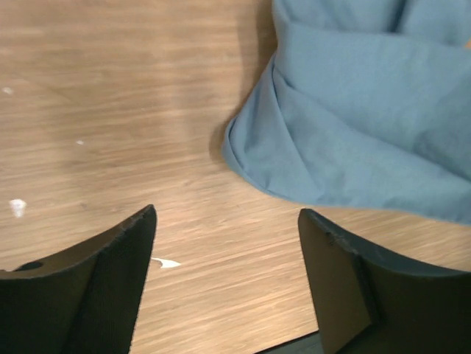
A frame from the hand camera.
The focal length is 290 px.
Turning the camera which way, left or right, would succeed in moving the small white scrap at pixel (17, 204) toward the centre of the frame?
Left.
To blur out the part of the blue cloth at pixel (354, 119) for privacy, which half of the image can stay sharp, left or right?
Left.
Suppose the image is cut in two down the middle and only the left piece is saved. Is the small white scrap at pixel (17, 204) in the saved piece?
Yes.
Which side of the blue cloth at pixel (354, 119) do I nudge, left or right, so it ends up closer to the middle of the image?
Right.
